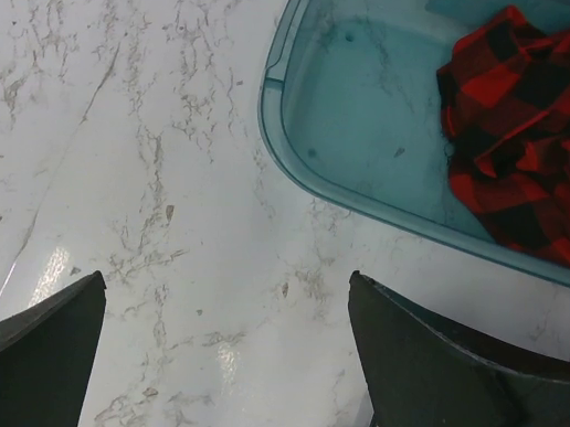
- the plaid cloth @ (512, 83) L-R distance from jaws: right 25.9 centimeters
- the plaid cloth approach depth from the fingertips: 26.7 centimeters
